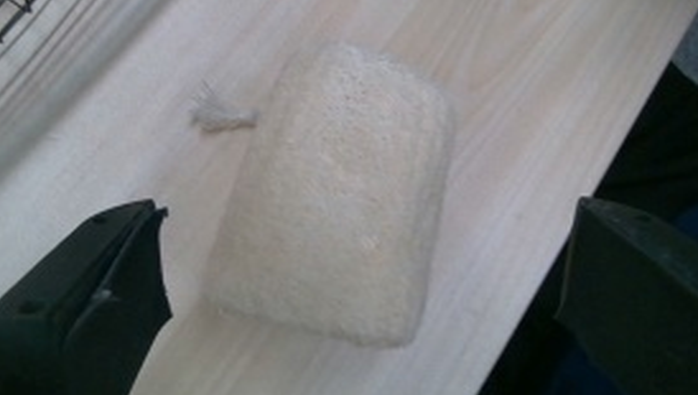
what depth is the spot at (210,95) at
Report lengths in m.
approximately 0.194 m
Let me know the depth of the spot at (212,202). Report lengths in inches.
approximately 7.5 in
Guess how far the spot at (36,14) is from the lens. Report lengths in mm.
approximately 177 mm
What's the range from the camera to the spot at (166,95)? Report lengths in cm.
approximately 18.9 cm
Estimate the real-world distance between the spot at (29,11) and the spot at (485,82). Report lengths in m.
approximately 0.170 m
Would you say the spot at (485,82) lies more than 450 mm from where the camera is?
no
